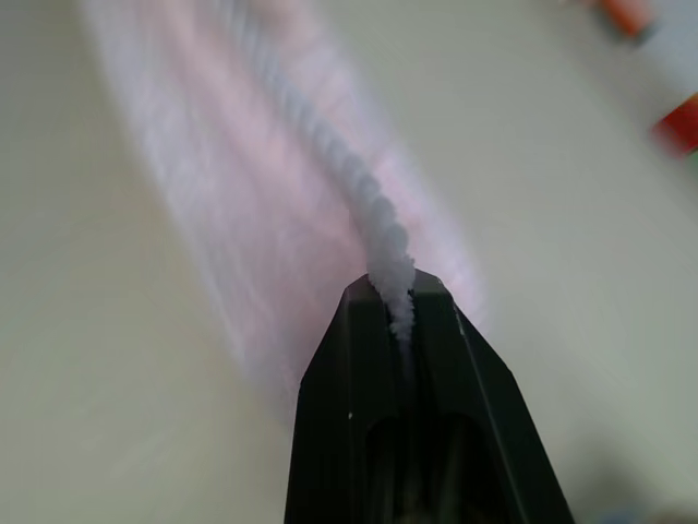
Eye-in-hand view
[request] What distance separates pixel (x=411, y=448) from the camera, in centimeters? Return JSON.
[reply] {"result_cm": 6.4}
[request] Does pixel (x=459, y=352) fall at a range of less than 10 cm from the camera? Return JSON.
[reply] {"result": true}
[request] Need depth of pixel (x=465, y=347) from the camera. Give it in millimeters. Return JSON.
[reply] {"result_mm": 65}
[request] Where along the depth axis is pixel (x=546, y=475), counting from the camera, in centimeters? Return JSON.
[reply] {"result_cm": 5.5}
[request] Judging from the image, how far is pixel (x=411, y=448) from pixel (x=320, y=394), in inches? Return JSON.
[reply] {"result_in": 0.6}
